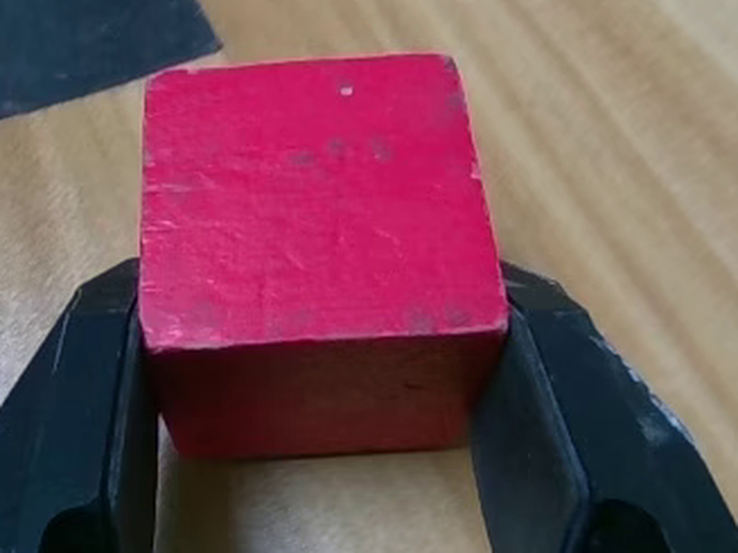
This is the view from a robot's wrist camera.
[INFO] the point at (416, 355) depth: 0.100 m
[INFO] the point at (617, 213) depth: 0.154 m
[INFO] the point at (490, 387) depth: 0.107 m
[INFO] the point at (326, 150) depth: 0.108 m
[INFO] the point at (192, 339) depth: 0.094 m
[INFO] the point at (134, 233) depth: 0.145 m
